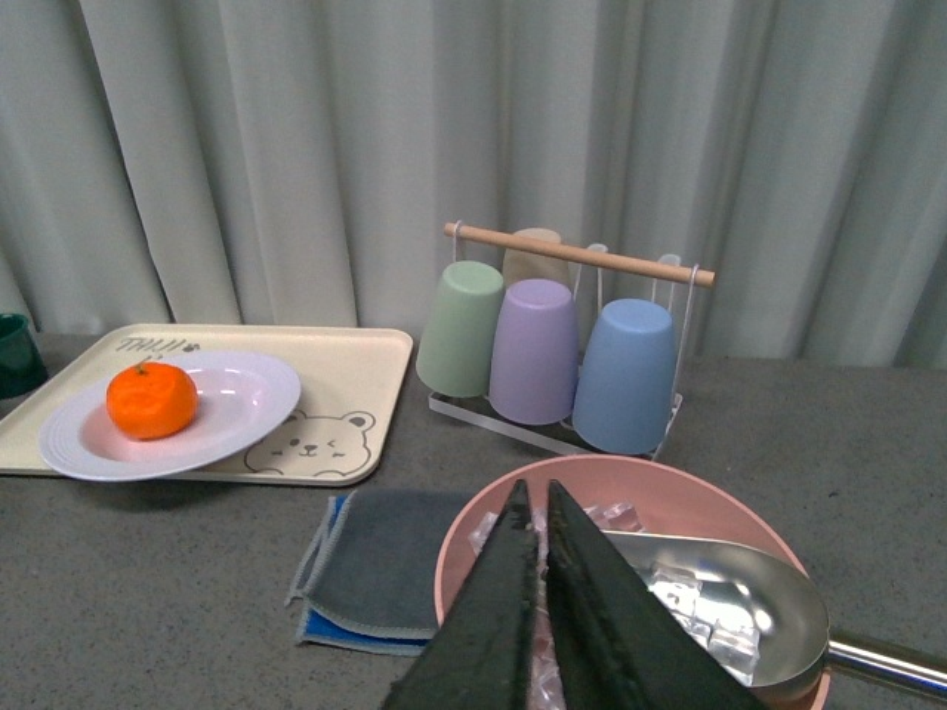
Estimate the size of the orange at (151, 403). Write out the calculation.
True size ≈ 7.2 cm
Opposite edges: (151, 363), (151, 438)
Size in pixels = 438 - 363 = 75 px
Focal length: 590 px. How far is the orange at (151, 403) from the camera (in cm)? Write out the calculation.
Distance = focal length × true size / size in pixels = 590 × 7.2 / 75 = 56.6 cm
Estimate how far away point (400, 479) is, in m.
0.524
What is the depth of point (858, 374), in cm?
66.8
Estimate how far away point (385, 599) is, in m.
0.401
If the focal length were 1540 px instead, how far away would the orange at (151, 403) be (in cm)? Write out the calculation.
Distance = focal length × true size / size in pixels = 1540 × 7.2 / 75 = 147.8 cm
